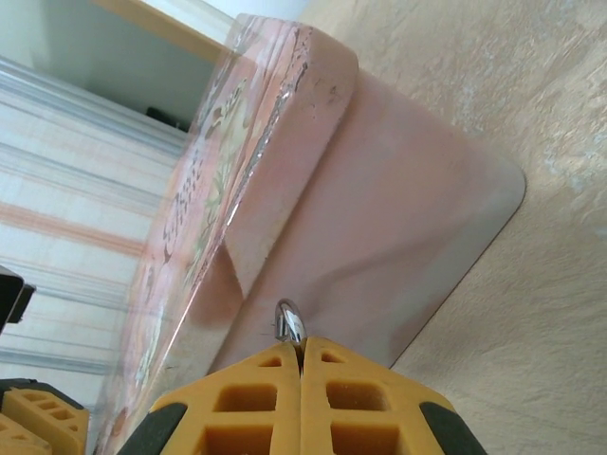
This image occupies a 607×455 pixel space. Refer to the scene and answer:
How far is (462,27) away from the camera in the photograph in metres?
0.173

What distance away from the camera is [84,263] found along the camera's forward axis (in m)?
0.693

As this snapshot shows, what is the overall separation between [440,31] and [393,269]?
0.138 m

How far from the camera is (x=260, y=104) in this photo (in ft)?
0.324

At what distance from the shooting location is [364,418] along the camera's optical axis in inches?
2.38

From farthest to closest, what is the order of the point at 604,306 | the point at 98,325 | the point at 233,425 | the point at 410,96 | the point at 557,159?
the point at 98,325
the point at 410,96
the point at 557,159
the point at 604,306
the point at 233,425

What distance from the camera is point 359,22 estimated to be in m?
0.277

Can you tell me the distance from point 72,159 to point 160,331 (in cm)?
72.2

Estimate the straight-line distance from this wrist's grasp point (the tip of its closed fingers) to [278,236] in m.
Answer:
0.032

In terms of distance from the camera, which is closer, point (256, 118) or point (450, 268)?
point (256, 118)

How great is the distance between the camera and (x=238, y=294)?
0.104 metres

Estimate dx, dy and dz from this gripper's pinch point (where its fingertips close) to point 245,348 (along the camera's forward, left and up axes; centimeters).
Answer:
(2.3, 1.8, -0.5)

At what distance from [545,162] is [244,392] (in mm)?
113

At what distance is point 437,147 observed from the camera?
101 millimetres

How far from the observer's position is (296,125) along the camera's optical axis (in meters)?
0.083

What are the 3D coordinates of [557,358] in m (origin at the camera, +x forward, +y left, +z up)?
(0.098, -0.068, -0.036)

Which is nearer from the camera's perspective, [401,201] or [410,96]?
[401,201]

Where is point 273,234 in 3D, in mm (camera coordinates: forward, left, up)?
(96, 7, -2)

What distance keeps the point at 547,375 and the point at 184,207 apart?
0.149 metres

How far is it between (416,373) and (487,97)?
111 millimetres

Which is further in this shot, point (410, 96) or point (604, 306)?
point (410, 96)

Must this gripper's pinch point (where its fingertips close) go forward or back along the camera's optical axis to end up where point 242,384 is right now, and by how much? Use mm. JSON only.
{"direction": "back", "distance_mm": 21}

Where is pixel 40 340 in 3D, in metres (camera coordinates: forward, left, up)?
(0.636, 0.449, -0.199)

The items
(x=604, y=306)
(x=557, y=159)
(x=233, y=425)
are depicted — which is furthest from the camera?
(x=557, y=159)

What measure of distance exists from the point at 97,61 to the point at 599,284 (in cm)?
94.8

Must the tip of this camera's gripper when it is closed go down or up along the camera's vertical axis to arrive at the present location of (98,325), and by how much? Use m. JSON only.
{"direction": "down", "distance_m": 0.151}

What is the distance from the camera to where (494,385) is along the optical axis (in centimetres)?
11.0
